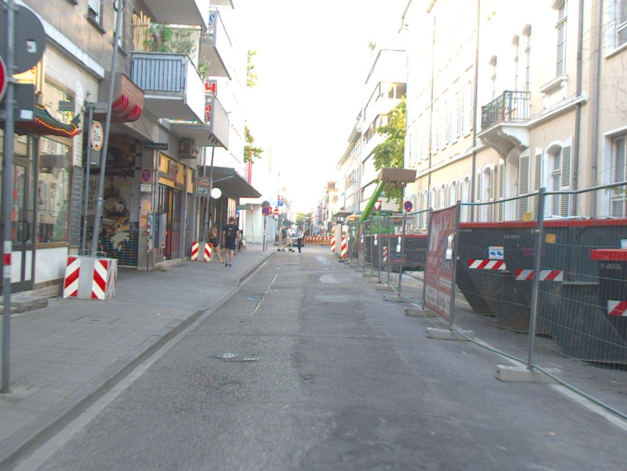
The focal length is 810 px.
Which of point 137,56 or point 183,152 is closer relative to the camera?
point 137,56

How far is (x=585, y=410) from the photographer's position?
717 cm

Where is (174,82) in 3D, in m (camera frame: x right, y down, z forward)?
(-3.58, -3.76, 20.74)

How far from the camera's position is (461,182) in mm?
36488

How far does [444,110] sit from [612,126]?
22574 millimetres

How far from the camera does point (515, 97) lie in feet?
92.4

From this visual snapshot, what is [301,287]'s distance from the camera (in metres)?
23.8

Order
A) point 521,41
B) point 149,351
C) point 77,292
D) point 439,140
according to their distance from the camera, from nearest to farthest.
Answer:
1. point 149,351
2. point 77,292
3. point 521,41
4. point 439,140

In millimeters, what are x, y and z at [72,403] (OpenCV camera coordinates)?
(-2071, 1372, 6974)

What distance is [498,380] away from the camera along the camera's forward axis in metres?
8.61

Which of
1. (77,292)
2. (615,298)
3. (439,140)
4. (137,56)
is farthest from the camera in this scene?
(439,140)

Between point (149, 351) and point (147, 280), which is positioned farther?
point (147, 280)

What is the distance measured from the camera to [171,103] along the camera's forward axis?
20.9m

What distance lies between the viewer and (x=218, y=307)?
1734cm

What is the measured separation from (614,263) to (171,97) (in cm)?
1544

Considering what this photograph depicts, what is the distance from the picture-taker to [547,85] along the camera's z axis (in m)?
23.1

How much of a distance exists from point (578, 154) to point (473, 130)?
526 inches

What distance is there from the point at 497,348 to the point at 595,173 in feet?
32.7

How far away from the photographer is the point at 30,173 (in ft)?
43.7

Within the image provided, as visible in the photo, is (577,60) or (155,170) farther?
(155,170)

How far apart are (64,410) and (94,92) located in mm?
11619

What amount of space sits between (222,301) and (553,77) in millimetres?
11981

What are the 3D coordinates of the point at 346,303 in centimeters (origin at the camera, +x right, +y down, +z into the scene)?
(74, 146, 1819)
